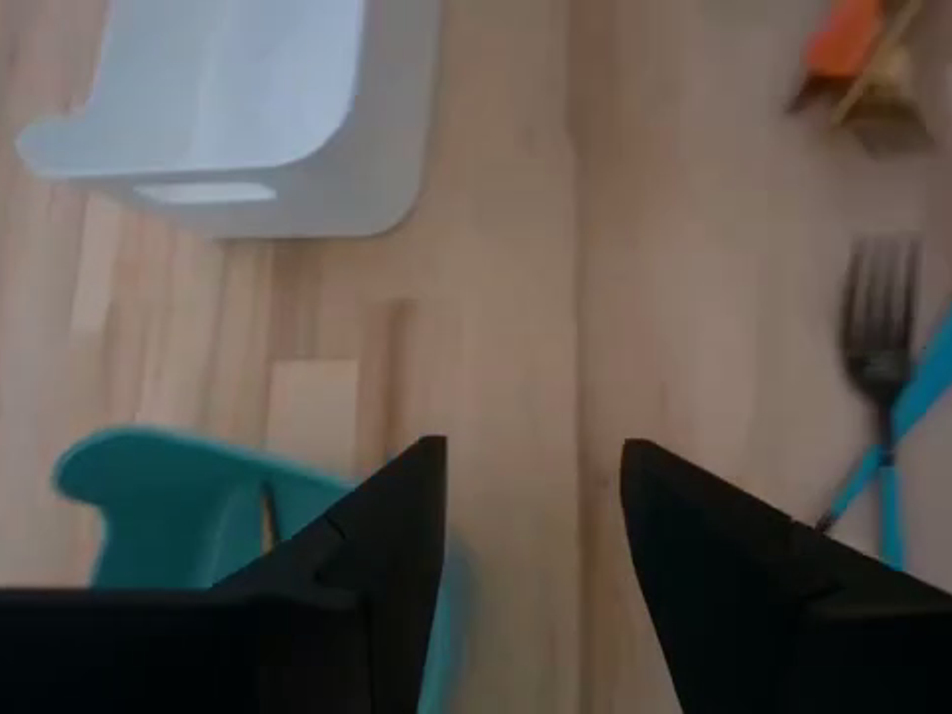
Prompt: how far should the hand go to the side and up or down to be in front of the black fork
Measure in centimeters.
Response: 13.1 to the right, 0.4 up

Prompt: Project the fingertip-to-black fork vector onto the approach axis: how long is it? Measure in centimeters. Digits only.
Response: 12.8

